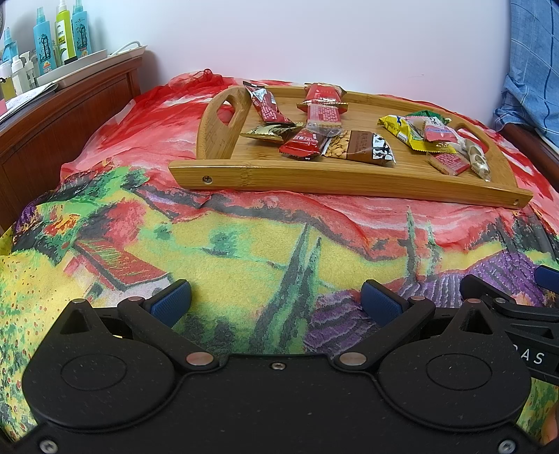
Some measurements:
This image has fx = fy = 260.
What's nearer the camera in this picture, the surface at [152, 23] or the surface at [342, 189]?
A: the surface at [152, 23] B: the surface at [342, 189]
B

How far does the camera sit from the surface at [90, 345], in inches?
2 inches

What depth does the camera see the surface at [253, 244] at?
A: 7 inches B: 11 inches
A

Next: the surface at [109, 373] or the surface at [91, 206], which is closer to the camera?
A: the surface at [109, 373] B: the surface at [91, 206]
A

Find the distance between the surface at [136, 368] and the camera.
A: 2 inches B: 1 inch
A

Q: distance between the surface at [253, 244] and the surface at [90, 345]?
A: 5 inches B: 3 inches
A

